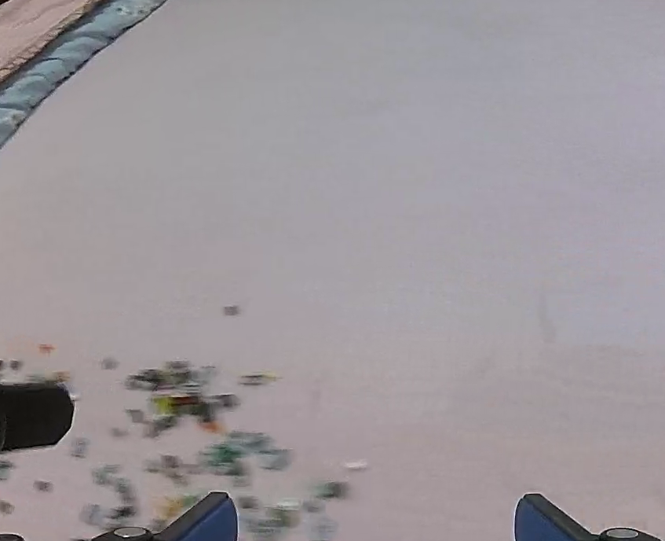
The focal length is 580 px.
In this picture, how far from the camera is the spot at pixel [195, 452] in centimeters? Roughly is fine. 39
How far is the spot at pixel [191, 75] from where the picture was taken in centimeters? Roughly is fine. 89
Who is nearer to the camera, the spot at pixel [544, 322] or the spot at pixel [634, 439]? spot at pixel [634, 439]
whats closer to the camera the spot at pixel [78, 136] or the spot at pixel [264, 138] spot at pixel [264, 138]
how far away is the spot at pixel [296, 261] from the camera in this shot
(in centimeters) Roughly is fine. 52
